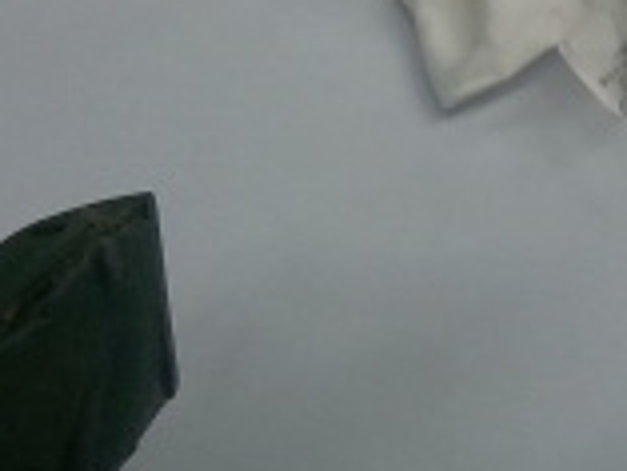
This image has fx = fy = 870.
**Question:** How far is the surface at <197, 277> from me, looking through this camera in inches? Use a full sentence.
**Answer:** The camera sees the surface at <197, 277> at a depth of 7 inches.

**Question:** closer to camera: the surface at <89, 465> or the surface at <305, 65>? Use a full sentence.
**Answer:** Of the surface at <89, 465> and the surface at <305, 65>, the lower depth value goes to the surface at <89, 465>.

**Question:** What's the length of the vector from the surface at <197, 277> to the surface at <89, 465> in inches? Use a full sentence.
**Answer:** The actual distance between the surface at <197, 277> and the surface at <89, 465> is close to 3 inches.

**Question:** What's the z-distance of the surface at <77, 69> from the camera in inches? Use a full sentence.
**Answer:** The surface at <77, 69> has a depth from the camera of 8 inches.

**Question:** Distance, the surface at <305, 65> to the surface at <557, 97> in inches? Use a full sentence.
**Answer:** A string stretched from the surface at <305, 65> to the surface at <557, 97> would measure 2 inches.

**Question:** how far is the surface at <65, 361> from the surface at <117, 33> in real life
Measure in inches. Use a full sentence.
**Answer:** Between the surface at <117, 33> and the surface at <65, 361>, the distance is 6 inches.

